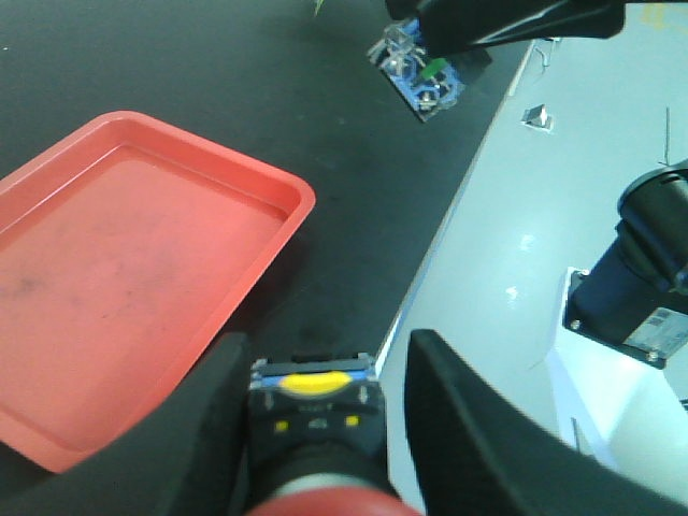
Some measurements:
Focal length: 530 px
nearer of the point at [603, 190] and the point at [438, 227]: the point at [438, 227]
point-to-point distance the point at [358, 119]–the switch at [314, 403]: 63 centimeters
nearer to lens (the switch at [314, 403] / the point at [358, 119]): the switch at [314, 403]
